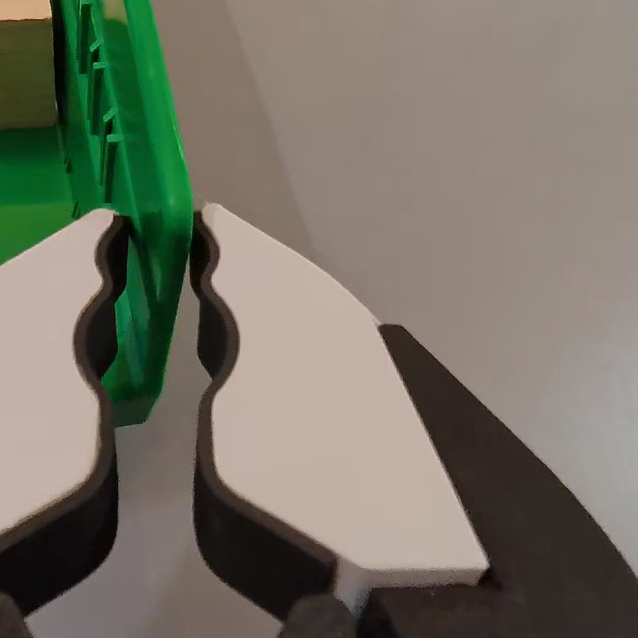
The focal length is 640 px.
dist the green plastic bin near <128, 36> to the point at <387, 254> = 5.4 in
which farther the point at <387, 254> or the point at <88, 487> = the point at <387, 254>
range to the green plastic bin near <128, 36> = 5.0 in
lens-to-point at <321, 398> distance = 3.4 in
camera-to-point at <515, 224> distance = 10.6 in
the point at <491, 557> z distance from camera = 2.8 in
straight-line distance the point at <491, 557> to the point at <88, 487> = 1.7 in
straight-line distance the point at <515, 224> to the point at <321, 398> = 7.9 in
